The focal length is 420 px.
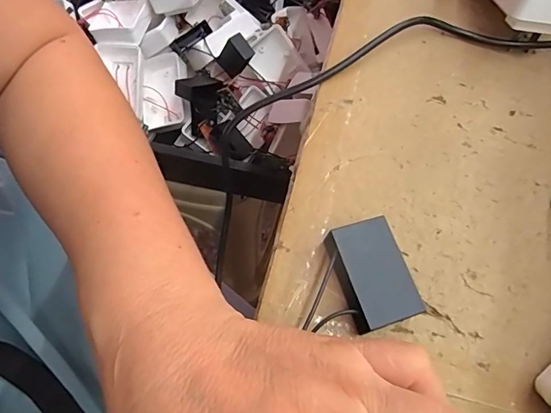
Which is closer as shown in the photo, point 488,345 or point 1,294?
point 488,345

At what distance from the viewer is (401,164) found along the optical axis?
237mm

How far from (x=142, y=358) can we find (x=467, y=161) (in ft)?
0.66

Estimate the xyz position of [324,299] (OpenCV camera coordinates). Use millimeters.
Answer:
(24, 46, 205)

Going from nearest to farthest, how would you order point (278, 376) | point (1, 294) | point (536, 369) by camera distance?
point (278, 376) → point (536, 369) → point (1, 294)

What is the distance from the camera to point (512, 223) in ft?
0.75

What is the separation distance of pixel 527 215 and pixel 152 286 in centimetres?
20.0

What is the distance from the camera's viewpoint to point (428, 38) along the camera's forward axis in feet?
0.92

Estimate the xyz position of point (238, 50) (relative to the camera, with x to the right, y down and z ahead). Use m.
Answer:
(-0.041, -0.170, 0.458)

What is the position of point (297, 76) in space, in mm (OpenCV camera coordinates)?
(27, -156, 503)

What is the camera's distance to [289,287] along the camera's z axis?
0.20 meters

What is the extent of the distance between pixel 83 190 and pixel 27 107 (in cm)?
5.6

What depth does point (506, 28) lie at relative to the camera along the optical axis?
271 mm

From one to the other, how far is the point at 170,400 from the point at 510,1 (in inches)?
10.95

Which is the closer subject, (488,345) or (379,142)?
(488,345)

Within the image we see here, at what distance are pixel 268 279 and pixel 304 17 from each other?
473mm

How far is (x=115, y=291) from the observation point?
155 mm

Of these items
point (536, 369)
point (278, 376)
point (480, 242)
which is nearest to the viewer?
point (278, 376)

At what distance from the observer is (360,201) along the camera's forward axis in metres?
0.22

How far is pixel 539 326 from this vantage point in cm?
20.7

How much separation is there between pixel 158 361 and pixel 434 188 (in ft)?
0.56

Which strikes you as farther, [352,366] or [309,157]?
[309,157]

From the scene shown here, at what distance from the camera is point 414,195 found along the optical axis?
22.9cm
